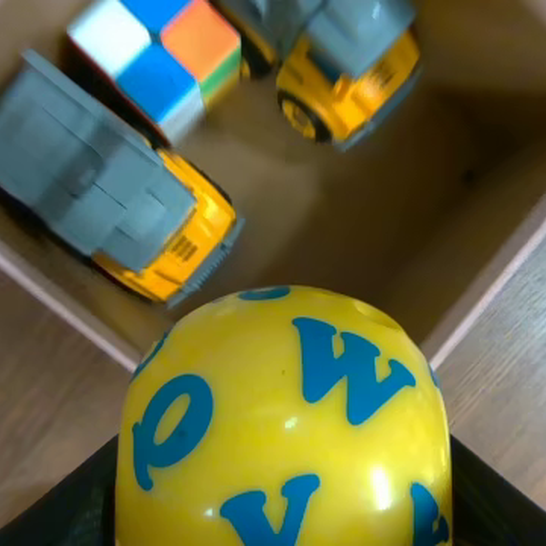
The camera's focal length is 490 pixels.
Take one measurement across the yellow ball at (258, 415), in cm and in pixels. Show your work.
Real size ≈ 5.3 cm
Opposite edges: (122, 415), (446, 415)
Apparent size = 446 - 122 = 324 px
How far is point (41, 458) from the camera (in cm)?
25.4
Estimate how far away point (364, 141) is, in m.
0.26
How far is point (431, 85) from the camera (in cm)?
24.1
